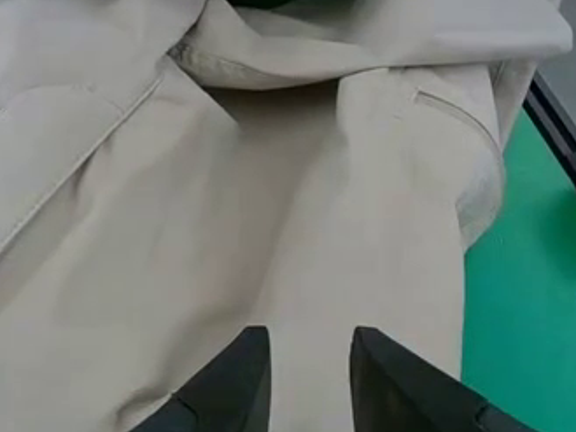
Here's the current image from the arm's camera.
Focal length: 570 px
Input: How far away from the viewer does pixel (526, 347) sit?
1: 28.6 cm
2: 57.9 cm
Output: 1
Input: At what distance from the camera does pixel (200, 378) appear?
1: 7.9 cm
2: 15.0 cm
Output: 1
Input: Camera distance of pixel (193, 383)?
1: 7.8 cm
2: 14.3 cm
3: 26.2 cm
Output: 1
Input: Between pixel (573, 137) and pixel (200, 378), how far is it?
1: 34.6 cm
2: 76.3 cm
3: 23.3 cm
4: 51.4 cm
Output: 1
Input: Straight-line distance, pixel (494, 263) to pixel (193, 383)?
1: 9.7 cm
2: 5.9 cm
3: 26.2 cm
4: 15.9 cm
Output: 3
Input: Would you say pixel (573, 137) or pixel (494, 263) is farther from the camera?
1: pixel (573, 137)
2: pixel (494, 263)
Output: 1
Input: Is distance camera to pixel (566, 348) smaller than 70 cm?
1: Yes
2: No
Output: 1
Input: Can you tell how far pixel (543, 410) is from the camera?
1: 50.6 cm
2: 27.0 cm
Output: 2
